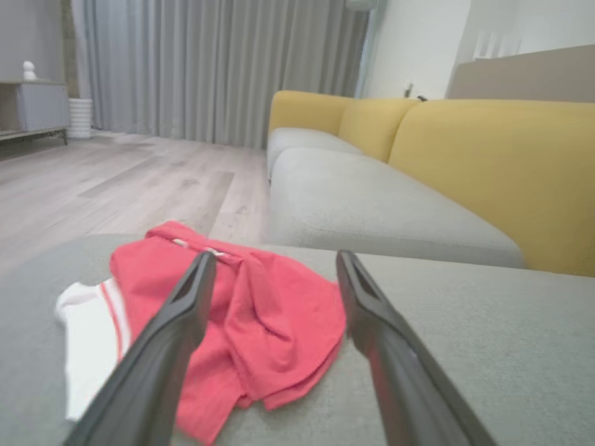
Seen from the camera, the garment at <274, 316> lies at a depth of 0.3 m.
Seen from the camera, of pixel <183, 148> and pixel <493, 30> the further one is pixel <183, 148>.
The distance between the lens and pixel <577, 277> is 0.5 m.
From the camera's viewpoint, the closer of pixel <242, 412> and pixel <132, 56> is pixel <242, 412>.
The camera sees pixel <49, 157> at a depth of 2.0 m.
